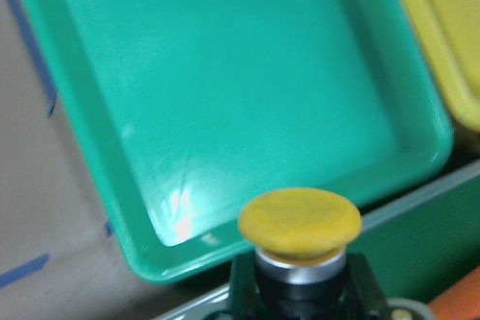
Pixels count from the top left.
Question: What's the camera's distance to the yellow button? (in mm) Reply in plain English.
Answer: The range from the camera to the yellow button is 135 mm.

Question: Edge to edge, how wide is the yellow button? (in mm) Reply in plain English.
Answer: The width across the yellow button works out to 38 mm.

Question: I want to know how far the green tray near 228,47 is from the camera. (in mm) Reply in plain English.
Answer: The image puts the green tray near 228,47 at a depth of 346 mm.

